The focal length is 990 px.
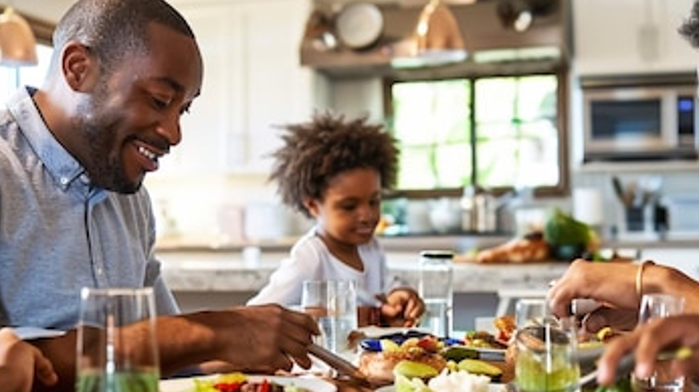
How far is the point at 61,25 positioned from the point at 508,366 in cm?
109

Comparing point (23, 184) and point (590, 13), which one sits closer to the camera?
point (23, 184)

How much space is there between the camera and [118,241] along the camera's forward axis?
2.03m

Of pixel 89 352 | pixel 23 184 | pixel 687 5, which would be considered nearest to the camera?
pixel 89 352

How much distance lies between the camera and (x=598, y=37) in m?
6.31

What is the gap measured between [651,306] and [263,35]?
580cm

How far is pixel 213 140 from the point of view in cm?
732

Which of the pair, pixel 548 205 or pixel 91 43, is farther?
pixel 548 205

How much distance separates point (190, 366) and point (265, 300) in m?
1.08

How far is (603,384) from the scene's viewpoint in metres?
1.01

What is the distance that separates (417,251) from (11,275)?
4476 millimetres

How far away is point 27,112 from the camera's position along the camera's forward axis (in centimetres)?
196

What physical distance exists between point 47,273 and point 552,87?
215 inches

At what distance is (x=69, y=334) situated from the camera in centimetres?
154

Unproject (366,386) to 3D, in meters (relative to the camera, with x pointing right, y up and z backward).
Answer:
(0.03, -0.30, -1.54)

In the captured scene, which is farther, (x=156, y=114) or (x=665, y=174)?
(x=665, y=174)

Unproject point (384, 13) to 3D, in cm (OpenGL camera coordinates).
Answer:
(23, 116, -634)

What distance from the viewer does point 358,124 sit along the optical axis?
11.8ft

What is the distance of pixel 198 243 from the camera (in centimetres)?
680

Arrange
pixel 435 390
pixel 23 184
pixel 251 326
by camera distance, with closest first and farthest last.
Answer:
pixel 435 390, pixel 251 326, pixel 23 184

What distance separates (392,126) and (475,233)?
1.15m

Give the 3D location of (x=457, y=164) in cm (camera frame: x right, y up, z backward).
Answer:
(78, 22, -710)

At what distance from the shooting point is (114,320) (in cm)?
107
